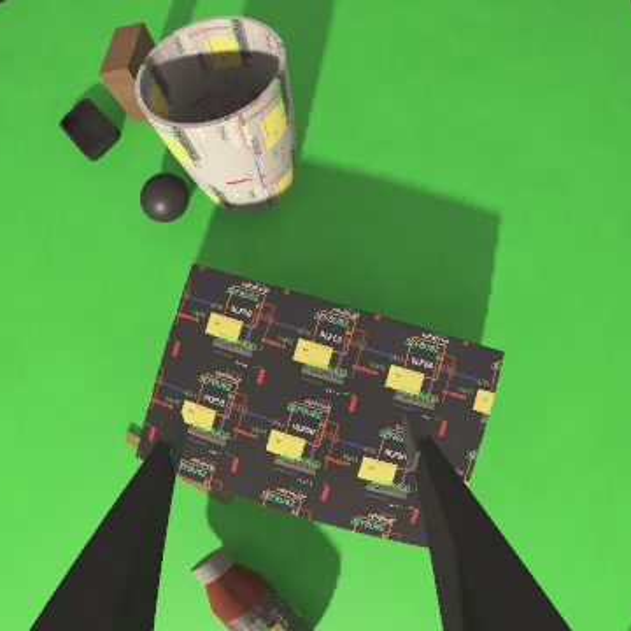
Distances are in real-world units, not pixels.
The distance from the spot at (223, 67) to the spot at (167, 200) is 10 centimetres.
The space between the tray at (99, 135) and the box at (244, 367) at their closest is 17 centimetres.
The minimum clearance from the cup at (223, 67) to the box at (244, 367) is 5 centimetres.
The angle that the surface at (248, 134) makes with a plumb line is 0°.
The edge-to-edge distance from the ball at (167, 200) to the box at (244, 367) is 5 centimetres.
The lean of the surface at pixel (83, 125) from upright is 89°.
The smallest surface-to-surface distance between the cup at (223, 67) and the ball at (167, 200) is 1 centimetre.
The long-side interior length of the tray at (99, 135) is 7 centimetres.
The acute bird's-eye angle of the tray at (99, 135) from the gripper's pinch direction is 47°.
